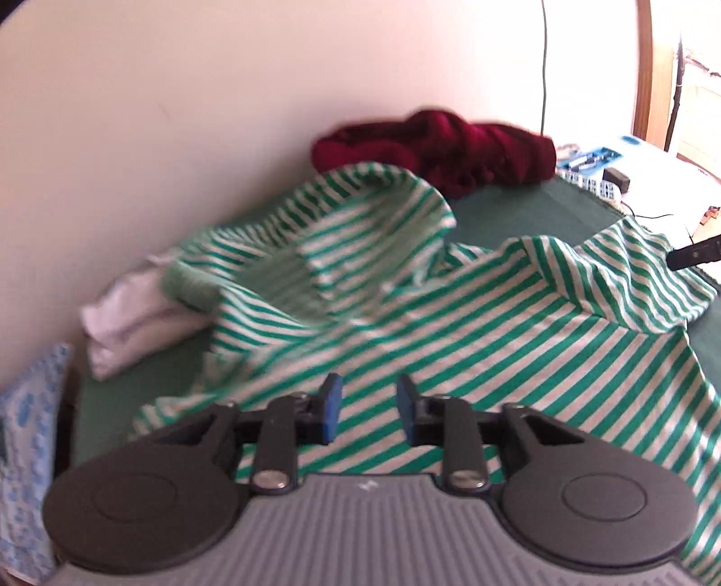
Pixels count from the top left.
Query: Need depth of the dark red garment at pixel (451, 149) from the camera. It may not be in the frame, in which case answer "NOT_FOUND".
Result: 397 millimeters
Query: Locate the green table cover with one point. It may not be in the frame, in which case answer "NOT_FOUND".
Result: (126, 392)
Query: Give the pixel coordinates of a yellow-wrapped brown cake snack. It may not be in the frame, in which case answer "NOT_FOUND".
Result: NOT_FOUND
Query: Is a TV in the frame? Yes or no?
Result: no
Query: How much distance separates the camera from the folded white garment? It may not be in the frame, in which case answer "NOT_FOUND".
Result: 332 millimeters
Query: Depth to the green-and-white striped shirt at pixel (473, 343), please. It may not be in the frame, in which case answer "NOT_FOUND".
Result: 269 millimeters
